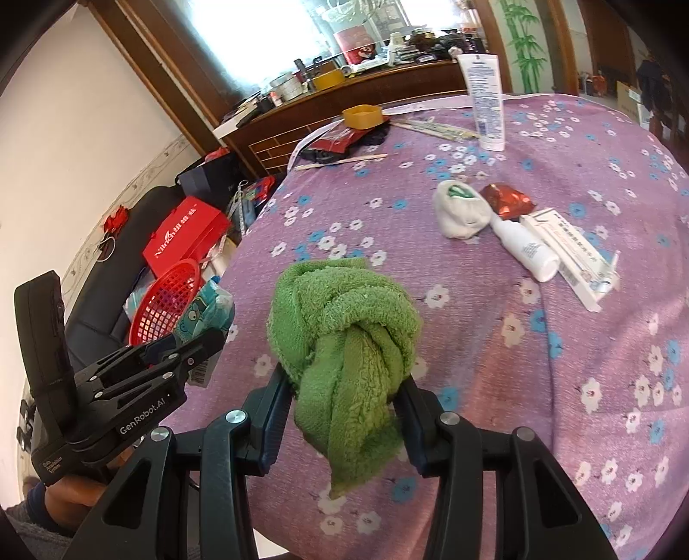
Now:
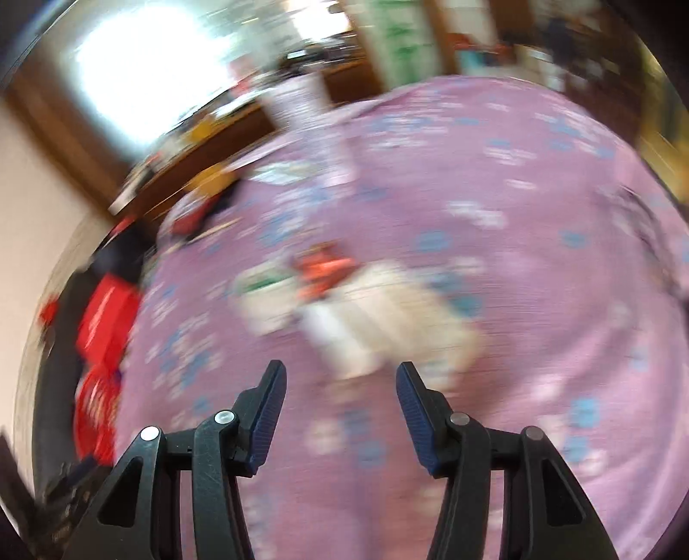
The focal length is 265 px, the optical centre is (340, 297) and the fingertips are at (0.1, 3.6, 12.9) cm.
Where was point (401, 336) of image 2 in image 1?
[575, 260]
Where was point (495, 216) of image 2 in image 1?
[616, 208]
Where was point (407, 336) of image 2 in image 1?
[579, 261]
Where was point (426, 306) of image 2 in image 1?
[587, 247]
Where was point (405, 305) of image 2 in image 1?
[574, 241]
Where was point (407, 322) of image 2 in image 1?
[578, 253]
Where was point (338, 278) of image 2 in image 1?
[523, 209]
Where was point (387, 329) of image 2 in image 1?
[566, 253]
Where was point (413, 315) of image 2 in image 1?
[581, 249]
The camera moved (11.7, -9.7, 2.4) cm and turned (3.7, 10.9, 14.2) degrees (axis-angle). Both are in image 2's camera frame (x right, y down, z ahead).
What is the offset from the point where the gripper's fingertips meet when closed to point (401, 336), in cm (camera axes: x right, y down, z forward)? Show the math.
Same point in image 1: (575, 260)
Lens distortion: too large to triangulate
Depth ~ 18.7 cm
Right of the camera ~ 4.5 cm
Down from the camera ~ 2.8 cm
From the fingertips = (right, down, depth) - fingertips = (4.5, 2.8, 18.7) - (0.1, 3.6, 12.9) = (4.4, -0.8, 5.8) cm
Would closing now pinch that exact spot? no
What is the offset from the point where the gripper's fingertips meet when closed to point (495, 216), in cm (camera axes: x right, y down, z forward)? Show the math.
Same point in image 1: (616, 208)
Lens distortion: too large to triangulate
Depth ~ 22.0 cm
Right of the camera ~ 15.4 cm
Down from the camera ~ -8.0 cm
From the fingertips = (right, down, depth) - fingertips = (15.4, -8.0, 22.0) - (0.1, 3.6, 12.9) = (15.3, -11.6, 9.1) cm
Would closing now pinch that exact spot? no
